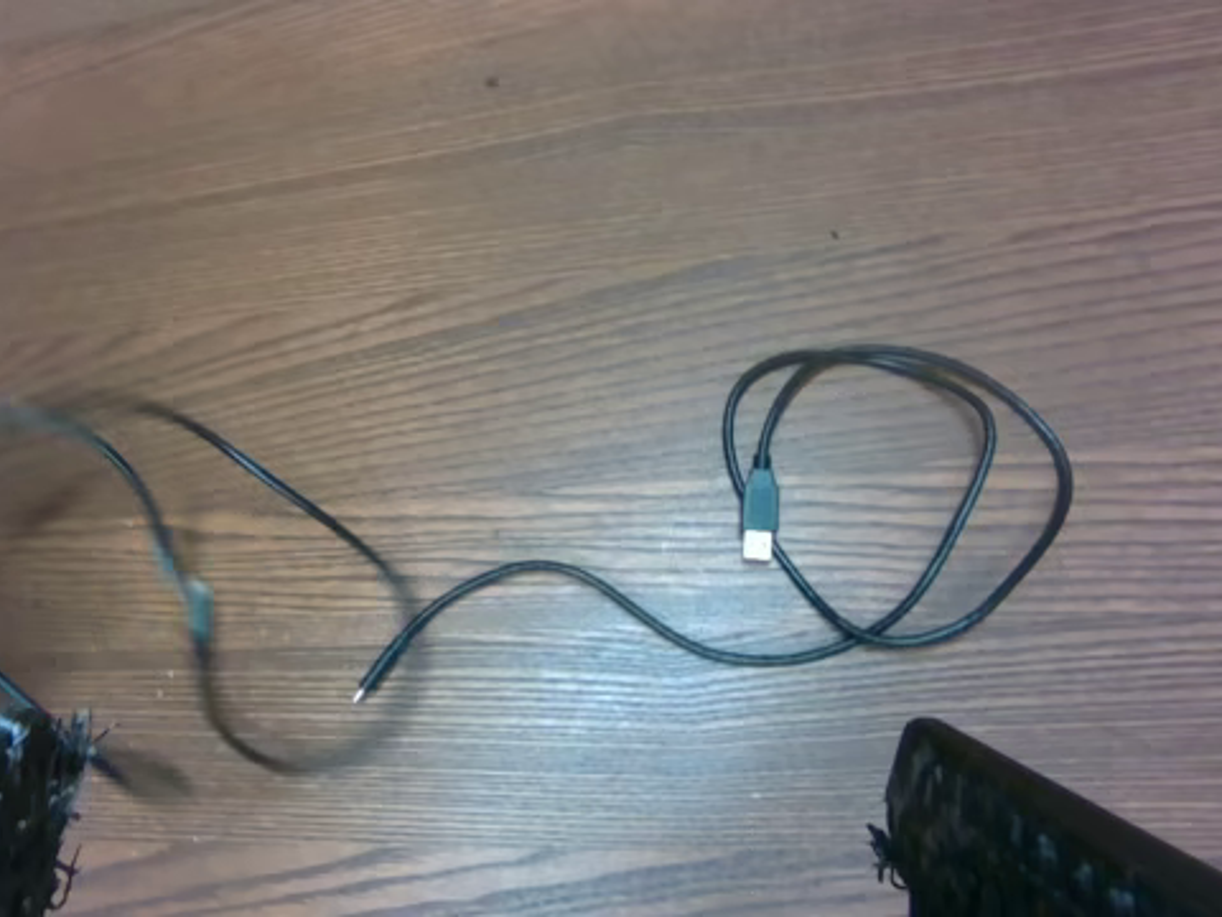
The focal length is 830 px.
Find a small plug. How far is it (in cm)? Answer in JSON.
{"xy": [762, 500], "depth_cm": 37.6}
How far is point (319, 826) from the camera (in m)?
0.382
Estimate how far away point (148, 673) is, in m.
0.424
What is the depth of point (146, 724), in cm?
41.6
